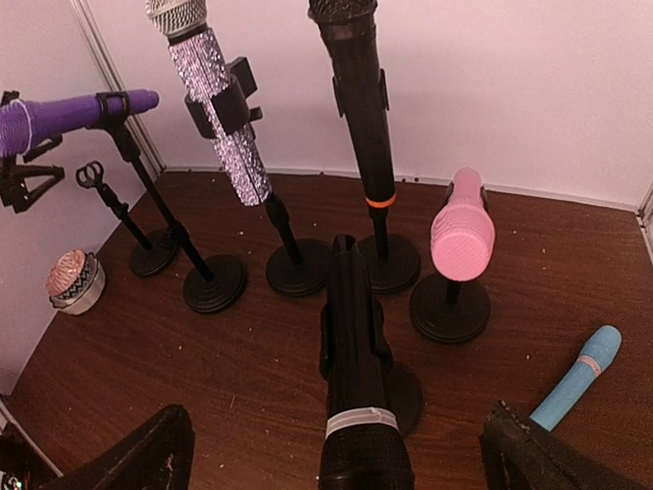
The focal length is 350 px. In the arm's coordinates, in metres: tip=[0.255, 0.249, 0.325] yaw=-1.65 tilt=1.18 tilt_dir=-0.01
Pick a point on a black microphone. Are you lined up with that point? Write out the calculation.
Black microphone: pixel (363, 451)
Where the gripper would land if lowered vertically: (359, 454)
Offset right in the image ≈ 0.002 m
Offset up in the image ≈ 0.001 m
Image right, in the arm's axes = (cos(yaw), sin(yaw)) = (cos(-1.65), sin(-1.65)) = (-0.079, -0.997)
Image up, in the arm's axes = (-sin(yaw), cos(yaw)) = (0.997, -0.079)
Move = offset right · image right + offset up · image up = 0.002 · (-0.079, -0.997) + 0.001 · (0.997, -0.079) = (0.001, -0.002) m
Target = tip + move = (0.255, 0.249) + (0.001, -0.002) = (0.256, 0.247) m
Length of the move = √(0.001² + (-0.002)²) = 0.002 m
Lined up (within 0.02 m)? 0.002 < 0.02, so yes
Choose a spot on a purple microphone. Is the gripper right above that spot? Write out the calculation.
Purple microphone: pixel (71, 112)
Where the gripper would land if lowered vertically: (359, 454)
Offset right in the image ≈ -0.236 m
Offset up in the image ≈ 0.233 m
Image right, in the arm's axes = (cos(yaw), sin(yaw)) = (cos(-1.65), sin(-1.65)) = (-0.079, -0.997)
Image up, in the arm's axes = (-sin(yaw), cos(yaw)) = (0.997, -0.079)
Move = offset right · image right + offset up · image up = -0.236 · (-0.079, -0.997) + 0.233 · (0.997, -0.079) = (0.251, 0.217) m
Target = tip + move = (0.255, 0.249) + (0.251, 0.217) = (0.506, 0.466) m
Length of the move = √(0.251² + 0.217²) = 0.332 m
Lined up (within 0.02 m)? 0.332 ≥ 0.02, so no
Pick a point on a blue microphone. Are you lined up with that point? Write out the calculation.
Blue microphone: pixel (599, 351)
Where the gripper would land if lowered vertically: (359, 454)
Offset right in the image ≈ 0.279 m
Offset up in the image ≈ 0.099 m
Image right, in the arm's axes = (cos(yaw), sin(yaw)) = (cos(-1.65), sin(-1.65)) = (-0.079, -0.997)
Image up, in the arm's axes = (-sin(yaw), cos(yaw)) = (0.997, -0.079)
Move = offset right · image right + offset up · image up = 0.279 · (-0.079, -0.997) + 0.099 · (0.997, -0.079) = (0.077, -0.286) m
Target = tip + move = (0.255, 0.249) + (0.077, -0.286) = (0.332, -0.037) m
Length of the move = √(0.077² + (-0.286)²) = 0.296 m
Lined up (within 0.02 m)? 0.296 ≥ 0.02, so no
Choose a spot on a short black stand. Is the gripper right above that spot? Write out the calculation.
Short black stand: pixel (450, 310)
Where the gripper would land if lowered vertically: (359, 454)
Offset right in the image ≈ 0.101 m
Offset up in the image ≈ 0.208 m
Image right, in the arm's axes = (cos(yaw), sin(yaw)) = (cos(-1.65), sin(-1.65)) = (-0.079, -0.997)
Image up, in the arm's axes = (-sin(yaw), cos(yaw)) = (0.997, -0.079)
Move = offset right · image right + offset up · image up = 0.101 · (-0.079, -0.997) + 0.208 · (0.997, -0.079) = (0.199, -0.117) m
Target = tip + move = (0.255, 0.249) + (0.199, -0.117) = (0.454, 0.132) m
Length of the move = √(0.199² + (-0.117)²) = 0.231 m
Lined up (within 0.02 m)? 0.231 ≥ 0.02, so no
